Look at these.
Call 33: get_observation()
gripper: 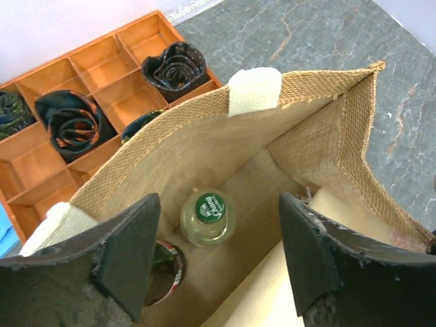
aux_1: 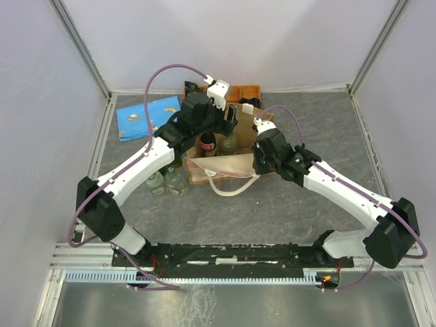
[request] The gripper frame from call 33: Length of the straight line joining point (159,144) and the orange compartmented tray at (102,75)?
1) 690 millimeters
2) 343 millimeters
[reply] 2) 343 millimeters
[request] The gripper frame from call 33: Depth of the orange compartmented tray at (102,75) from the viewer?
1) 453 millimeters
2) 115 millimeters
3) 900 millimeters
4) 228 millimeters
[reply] 1) 453 millimeters
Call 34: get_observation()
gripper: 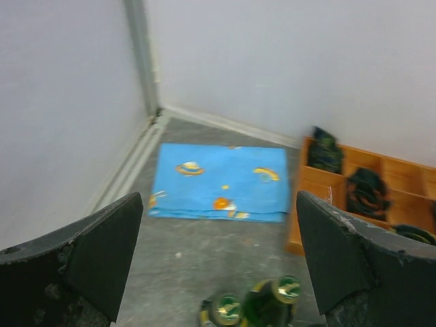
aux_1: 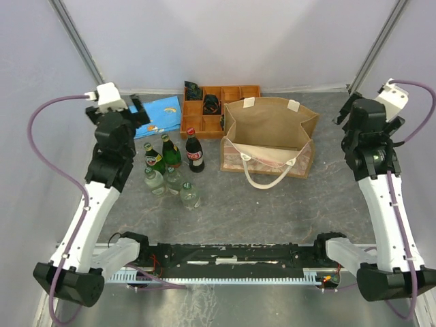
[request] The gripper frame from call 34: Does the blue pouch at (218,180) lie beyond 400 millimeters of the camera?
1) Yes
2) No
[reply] 1) Yes
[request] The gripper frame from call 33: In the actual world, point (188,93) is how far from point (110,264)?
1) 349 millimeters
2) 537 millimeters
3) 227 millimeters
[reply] 1) 349 millimeters
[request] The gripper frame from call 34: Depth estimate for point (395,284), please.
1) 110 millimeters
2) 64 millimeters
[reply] 2) 64 millimeters
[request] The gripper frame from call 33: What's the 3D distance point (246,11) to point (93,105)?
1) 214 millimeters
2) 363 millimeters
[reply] 2) 363 millimeters
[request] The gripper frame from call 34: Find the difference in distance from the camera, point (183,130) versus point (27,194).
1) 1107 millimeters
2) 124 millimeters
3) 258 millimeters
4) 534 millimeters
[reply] 3) 258 millimeters
